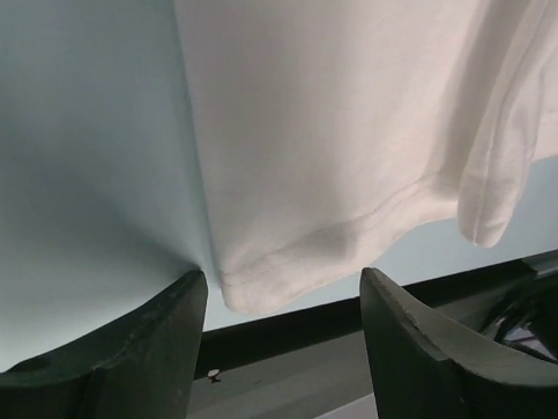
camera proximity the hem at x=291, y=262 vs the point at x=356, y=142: the point at x=356, y=142
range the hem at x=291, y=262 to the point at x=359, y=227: 2.8 cm
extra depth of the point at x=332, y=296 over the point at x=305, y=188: 7.4 cm
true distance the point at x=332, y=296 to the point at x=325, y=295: 0.6 cm
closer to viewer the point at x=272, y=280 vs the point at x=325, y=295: the point at x=272, y=280
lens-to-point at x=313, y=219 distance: 14.6 cm
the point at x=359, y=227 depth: 16.1 cm
